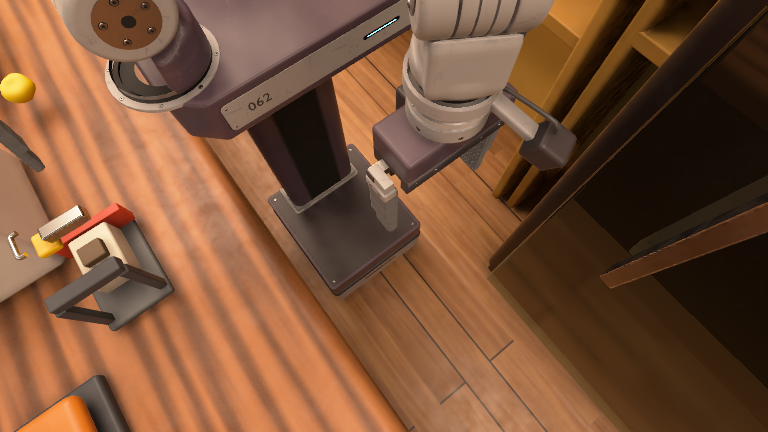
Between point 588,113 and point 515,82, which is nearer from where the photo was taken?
point 588,113

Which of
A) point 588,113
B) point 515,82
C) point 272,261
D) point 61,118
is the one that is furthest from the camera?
point 515,82

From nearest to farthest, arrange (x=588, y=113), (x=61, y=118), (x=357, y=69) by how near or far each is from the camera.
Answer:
(x=61, y=118), (x=588, y=113), (x=357, y=69)

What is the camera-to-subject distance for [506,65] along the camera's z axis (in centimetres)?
22.5

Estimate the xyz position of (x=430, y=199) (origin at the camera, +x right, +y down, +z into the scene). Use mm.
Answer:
(200, -71, 1731)

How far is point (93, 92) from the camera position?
885mm

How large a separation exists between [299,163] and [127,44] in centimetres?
79.7

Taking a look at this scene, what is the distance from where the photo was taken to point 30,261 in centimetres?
68.5

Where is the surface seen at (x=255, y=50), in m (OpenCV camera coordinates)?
(-0.166, -0.214, 0.520)

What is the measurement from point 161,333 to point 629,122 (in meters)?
0.862

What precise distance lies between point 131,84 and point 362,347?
1238 millimetres

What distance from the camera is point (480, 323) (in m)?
1.545

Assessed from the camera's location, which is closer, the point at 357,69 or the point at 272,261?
the point at 272,261

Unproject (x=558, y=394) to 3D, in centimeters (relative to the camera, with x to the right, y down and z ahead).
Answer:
(63.0, 64.5, 145.2)

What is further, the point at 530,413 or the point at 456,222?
the point at 456,222

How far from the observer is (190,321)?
2.318ft

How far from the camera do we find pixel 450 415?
1.436m

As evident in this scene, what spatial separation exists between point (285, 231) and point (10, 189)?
3.325ft

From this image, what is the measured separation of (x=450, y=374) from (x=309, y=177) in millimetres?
879

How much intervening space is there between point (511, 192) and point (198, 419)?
144.2 cm

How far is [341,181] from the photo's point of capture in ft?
4.882

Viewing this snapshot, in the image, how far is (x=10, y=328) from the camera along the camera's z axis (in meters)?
0.709

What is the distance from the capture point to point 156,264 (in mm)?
730
